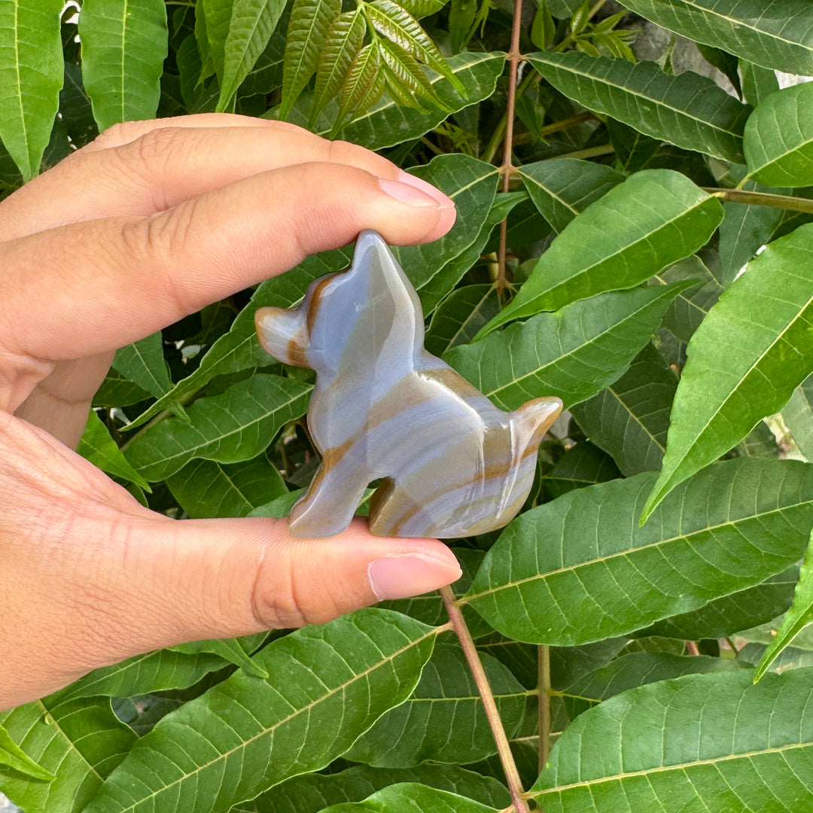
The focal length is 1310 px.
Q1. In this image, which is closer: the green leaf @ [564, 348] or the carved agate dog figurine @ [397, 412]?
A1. carved agate dog figurine

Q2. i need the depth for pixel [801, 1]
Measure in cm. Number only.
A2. 27.7

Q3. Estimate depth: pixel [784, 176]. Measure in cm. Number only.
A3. 25.9

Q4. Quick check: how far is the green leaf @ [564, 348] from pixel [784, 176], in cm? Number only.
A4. 5.5

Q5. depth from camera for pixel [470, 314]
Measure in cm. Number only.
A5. 31.6

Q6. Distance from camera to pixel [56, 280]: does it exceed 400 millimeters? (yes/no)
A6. no

